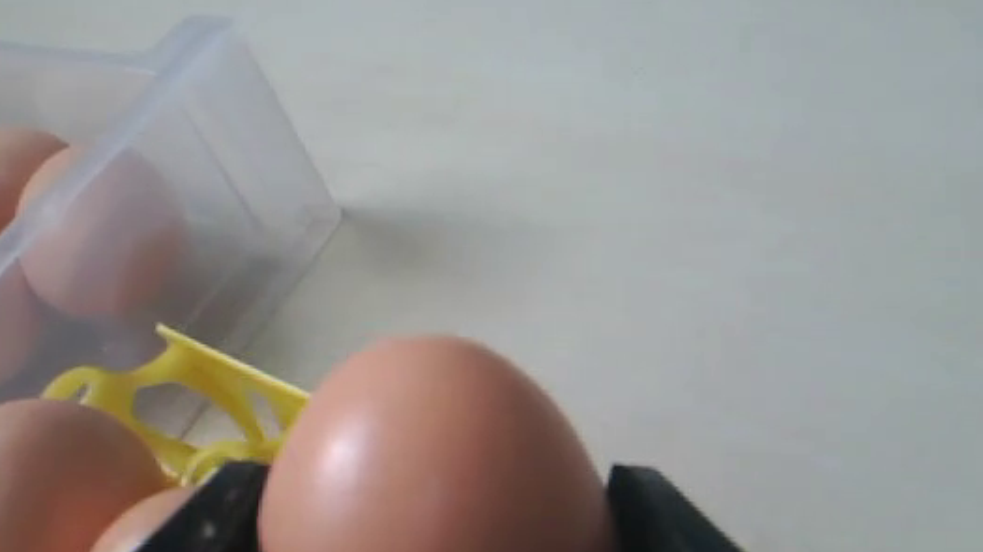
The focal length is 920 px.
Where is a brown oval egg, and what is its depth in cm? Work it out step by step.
Position in the image: (103, 255)
Edge pixels: (102, 171), (102, 317)
Span in the image = 317 - 171 = 146 px
Real span ~ 3.7 cm
Distance from the camera = focal length * real span / span in the image = 920 * 3.7 / 146 = 23.3 cm
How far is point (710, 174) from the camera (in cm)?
25.4
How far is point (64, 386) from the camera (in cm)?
21.3
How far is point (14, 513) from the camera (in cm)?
16.1
